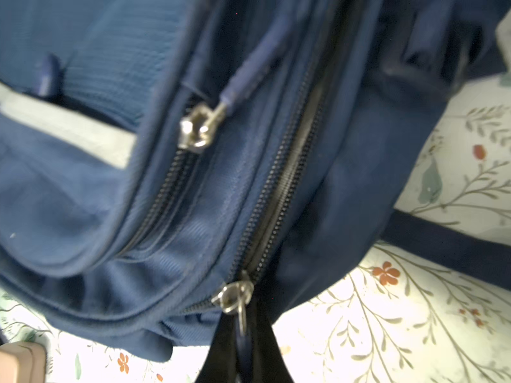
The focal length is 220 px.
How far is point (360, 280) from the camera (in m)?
0.157
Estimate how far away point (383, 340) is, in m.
0.147
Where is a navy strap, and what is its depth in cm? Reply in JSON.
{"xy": [500, 257], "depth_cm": 13.0}
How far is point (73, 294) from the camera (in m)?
0.089
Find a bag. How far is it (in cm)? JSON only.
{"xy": [127, 201], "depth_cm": 6.2}
